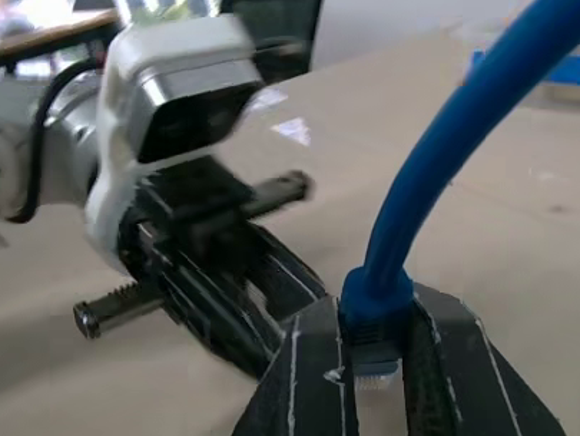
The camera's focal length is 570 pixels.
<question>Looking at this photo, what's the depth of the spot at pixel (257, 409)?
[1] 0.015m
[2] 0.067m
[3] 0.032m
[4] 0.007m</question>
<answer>[2]</answer>
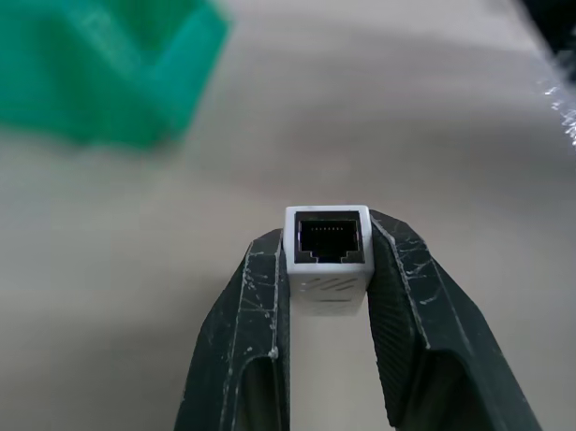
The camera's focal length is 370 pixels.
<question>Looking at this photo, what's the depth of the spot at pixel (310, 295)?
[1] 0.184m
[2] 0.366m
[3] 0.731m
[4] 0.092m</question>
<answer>[4]</answer>
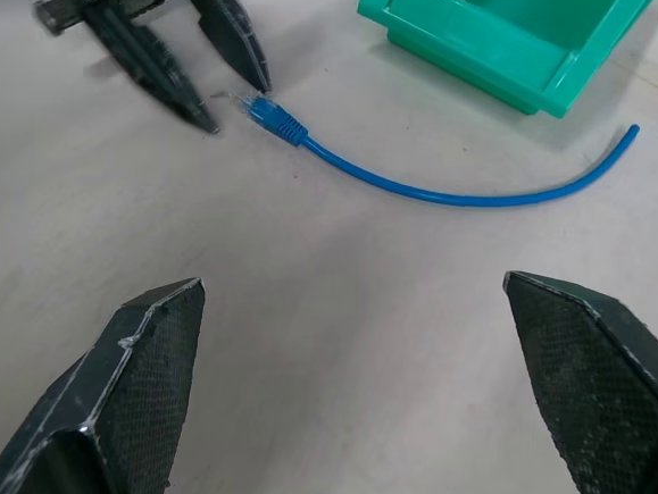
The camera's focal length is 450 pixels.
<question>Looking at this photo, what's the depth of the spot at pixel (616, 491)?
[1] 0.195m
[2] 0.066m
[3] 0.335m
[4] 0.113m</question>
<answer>[2]</answer>
